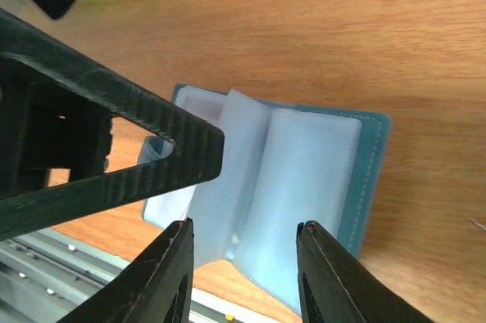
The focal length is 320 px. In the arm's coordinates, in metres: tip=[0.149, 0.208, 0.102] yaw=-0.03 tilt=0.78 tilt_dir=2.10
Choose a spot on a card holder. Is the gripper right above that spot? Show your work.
Card holder: at (300, 163)
Where the gripper would land: (309, 219)
Offset right in the picture ~ -0.005 m
Offset up in the picture ~ 0.027 m
Picture right, in the arm's axes = (cos(yaw), sin(yaw)) = (cos(-0.03), sin(-0.03)) = (1.000, -0.030)
Picture up, in the arm's axes = (-sin(yaw), cos(yaw)) = (0.030, 1.000)
Move = offset right * picture right + offset up * picture up = -0.005 * (1.000, -0.030) + 0.027 * (0.030, 1.000) = (-0.004, 0.027) m
Target = tip + move = (0.149, 0.208) + (-0.004, 0.027) = (0.145, 0.235) m
Distance to move = sqrt((-0.004)**2 + 0.027**2) = 0.027 m
Lined up (within 0.02 m)? 0.027 >= 0.02, so no
